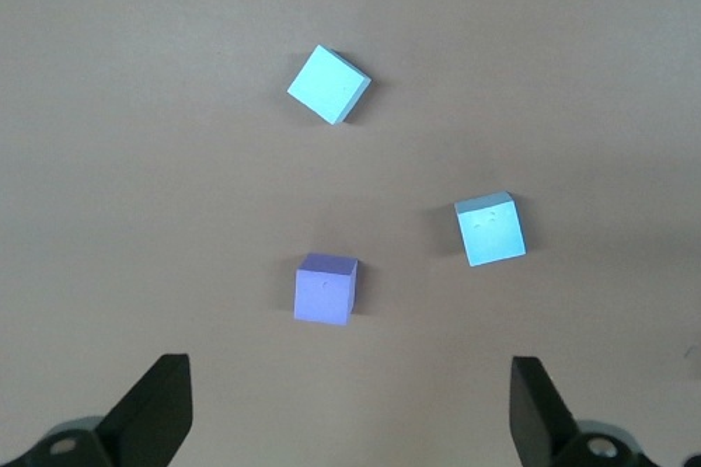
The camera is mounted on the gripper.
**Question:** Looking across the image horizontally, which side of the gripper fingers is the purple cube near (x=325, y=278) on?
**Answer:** Left.

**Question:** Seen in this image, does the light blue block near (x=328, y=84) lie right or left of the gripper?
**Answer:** Left.

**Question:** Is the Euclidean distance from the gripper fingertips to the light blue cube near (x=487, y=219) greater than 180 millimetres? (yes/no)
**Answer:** Yes.

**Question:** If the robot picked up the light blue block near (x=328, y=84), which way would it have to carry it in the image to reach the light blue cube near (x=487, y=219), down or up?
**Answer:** Down.

